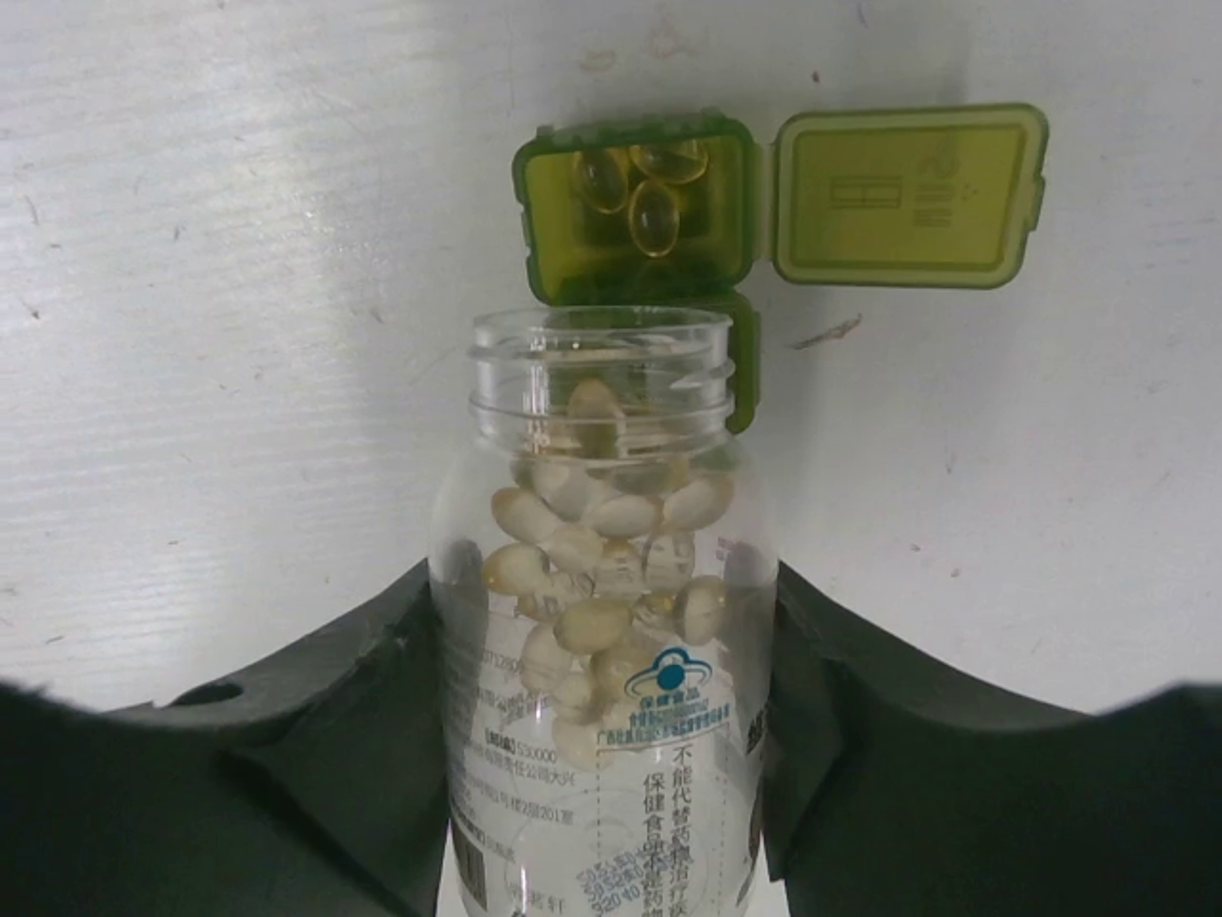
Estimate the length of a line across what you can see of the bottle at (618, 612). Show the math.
Actual size ≈ 4.7 cm
Edge pixels: (440, 612), (772, 612)
Size in the image = 772 - 440 = 332 px
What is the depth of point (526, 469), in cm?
9.4
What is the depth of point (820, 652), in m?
0.09
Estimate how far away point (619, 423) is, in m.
0.09
